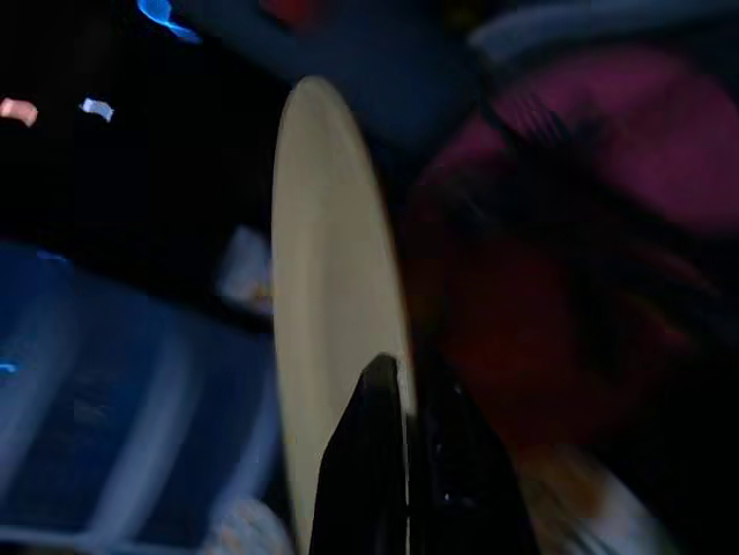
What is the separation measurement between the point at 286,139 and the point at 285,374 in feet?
0.385

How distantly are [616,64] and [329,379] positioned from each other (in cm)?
21.7

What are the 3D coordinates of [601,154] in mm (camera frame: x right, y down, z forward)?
(112, -61, 225)

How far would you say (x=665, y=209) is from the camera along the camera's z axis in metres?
0.189

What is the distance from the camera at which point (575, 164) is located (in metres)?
0.235

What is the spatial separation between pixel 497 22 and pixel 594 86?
185 millimetres

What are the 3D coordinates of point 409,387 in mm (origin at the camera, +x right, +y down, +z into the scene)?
(7, 19, 84)

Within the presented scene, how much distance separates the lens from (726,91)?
187 mm

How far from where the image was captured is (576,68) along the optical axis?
262mm

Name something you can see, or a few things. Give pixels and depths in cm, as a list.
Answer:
- cream plate (329,301): 20.7 cm

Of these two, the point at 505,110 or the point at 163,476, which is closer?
the point at 505,110

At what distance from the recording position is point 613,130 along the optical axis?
224 mm

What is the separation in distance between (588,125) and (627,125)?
0.073 feet

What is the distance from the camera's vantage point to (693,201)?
0.181 m

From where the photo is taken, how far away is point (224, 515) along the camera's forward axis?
440mm

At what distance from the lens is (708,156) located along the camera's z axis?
0.598ft

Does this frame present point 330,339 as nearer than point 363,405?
No
